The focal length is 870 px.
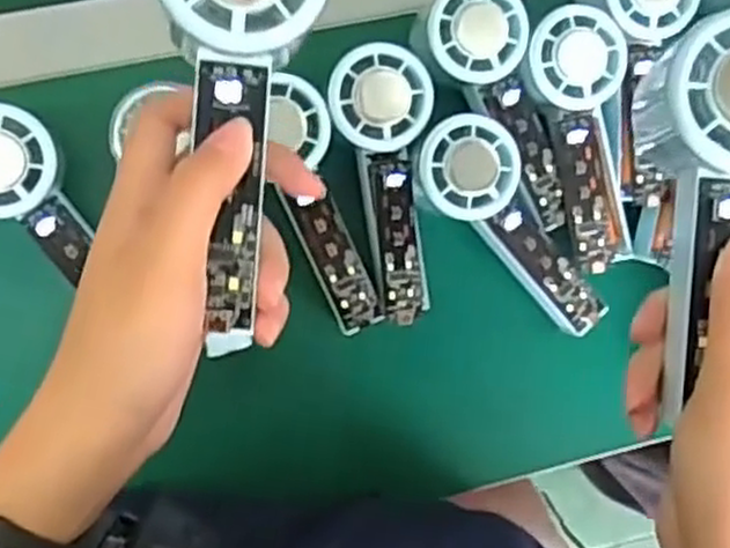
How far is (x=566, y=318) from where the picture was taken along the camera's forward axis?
52.3 cm

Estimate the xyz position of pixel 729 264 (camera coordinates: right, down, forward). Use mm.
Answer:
(130, -4, 311)

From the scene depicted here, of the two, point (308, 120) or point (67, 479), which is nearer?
point (67, 479)

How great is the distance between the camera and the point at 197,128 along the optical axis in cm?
30.2

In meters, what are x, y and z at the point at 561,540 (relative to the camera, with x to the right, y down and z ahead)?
(0.147, 0.199, 0.656)

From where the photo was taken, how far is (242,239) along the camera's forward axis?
0.996 feet

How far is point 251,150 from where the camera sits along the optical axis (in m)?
0.299

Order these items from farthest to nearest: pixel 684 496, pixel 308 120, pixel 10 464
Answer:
pixel 308 120, pixel 684 496, pixel 10 464

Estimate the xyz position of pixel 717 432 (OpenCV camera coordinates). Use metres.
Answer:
(0.122, 0.055, 0.302)

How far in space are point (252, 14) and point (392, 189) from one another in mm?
211

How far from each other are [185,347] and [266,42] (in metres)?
0.105

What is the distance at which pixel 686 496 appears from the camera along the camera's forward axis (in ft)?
1.005

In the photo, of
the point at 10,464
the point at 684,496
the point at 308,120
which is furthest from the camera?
the point at 308,120

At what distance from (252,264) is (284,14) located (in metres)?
0.085

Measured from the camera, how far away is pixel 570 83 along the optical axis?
1.615ft

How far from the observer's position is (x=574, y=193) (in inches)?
20.10

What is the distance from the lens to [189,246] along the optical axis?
0.283m

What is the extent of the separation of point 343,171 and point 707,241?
0.808ft

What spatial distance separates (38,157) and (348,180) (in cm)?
17.2

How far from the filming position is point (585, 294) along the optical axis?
517mm

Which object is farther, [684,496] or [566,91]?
[566,91]

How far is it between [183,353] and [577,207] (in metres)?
0.298

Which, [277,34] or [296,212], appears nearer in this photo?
[277,34]
